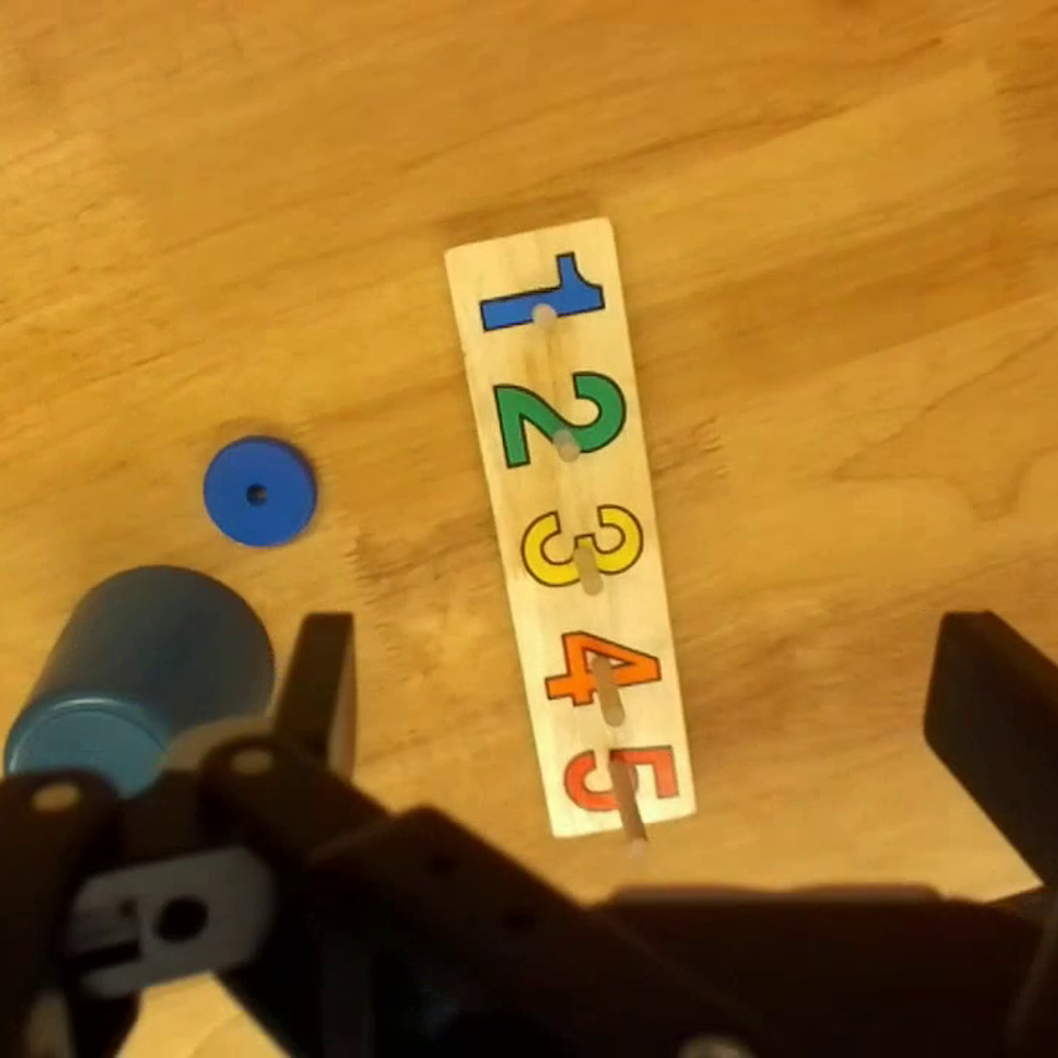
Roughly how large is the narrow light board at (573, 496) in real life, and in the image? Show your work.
True size ≈ 19.0 cm
Edges: (526, 233), (621, 759)
Apparent size = √((621 - 526)² + (759 - 233)²) = 535 px
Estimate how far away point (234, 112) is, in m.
0.336
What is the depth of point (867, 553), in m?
0.376
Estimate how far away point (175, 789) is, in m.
0.116
